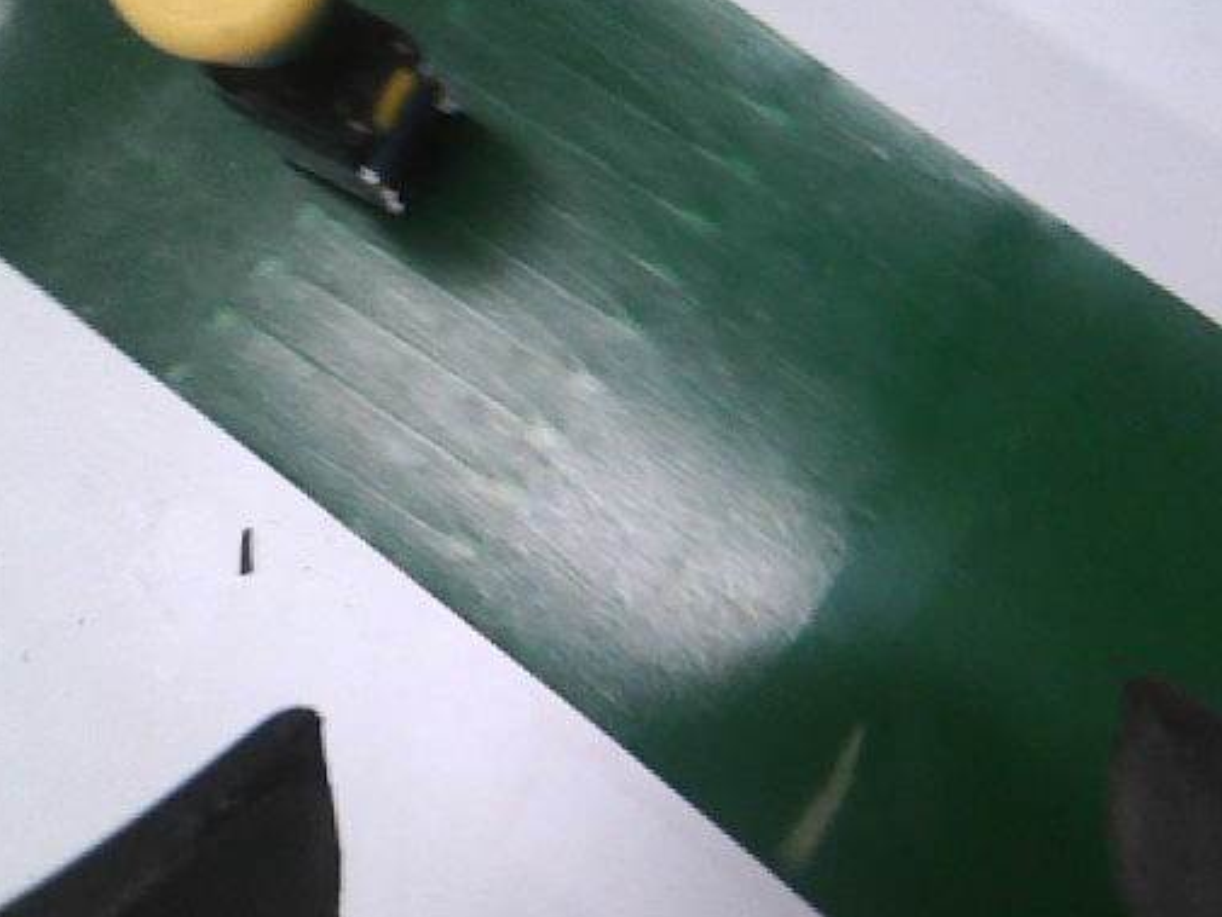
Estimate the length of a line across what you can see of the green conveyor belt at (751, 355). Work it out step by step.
Physical span ~ 14.4 cm
Endpoints: (513, 655), (925, 139)
Span in pixels = sqrt((925 - 513)**2 + (655 - 139)**2) = 660 px
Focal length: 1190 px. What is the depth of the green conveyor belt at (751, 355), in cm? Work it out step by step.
Depth = focal length * physical span / span in pixels = 1190 * 14.4 / 660 = 26.0 cm
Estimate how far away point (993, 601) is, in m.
0.25
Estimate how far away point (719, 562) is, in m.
0.25
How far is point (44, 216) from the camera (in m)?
0.27
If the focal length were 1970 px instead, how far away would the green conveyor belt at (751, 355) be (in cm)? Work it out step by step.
Depth = focal length * physical span / span in pixels = 1970 * 14.4 / 660 = 43.0 cm
